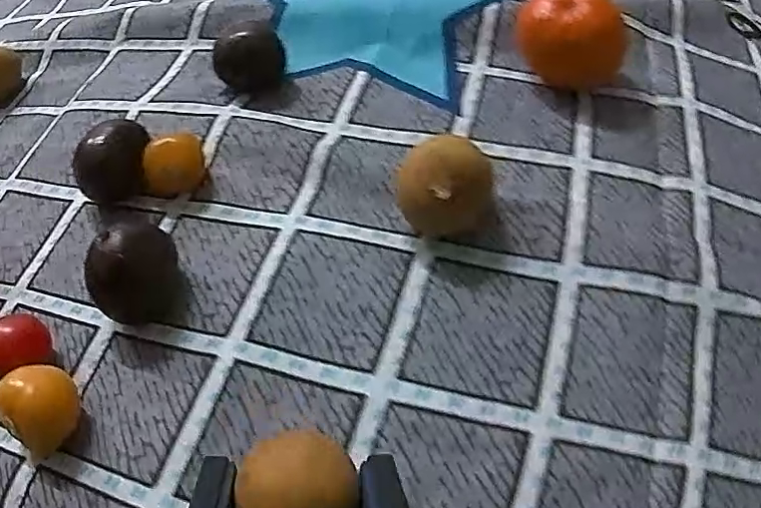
Prompt: What's the actual width across the olive fruit located at x=443, y=184?
Response: Something like 2.6 centimeters.

Prompt: Which of the loose mandarin or the tan round fruit located at x=295, y=506 is the shorter distance from the camera?
Response: The tan round fruit sits closer.

Prompt: Which of these is closer to the viewer: the olive fruit located at x=443, y=184 or the blue star?
Response: The olive fruit is nearer the lens.

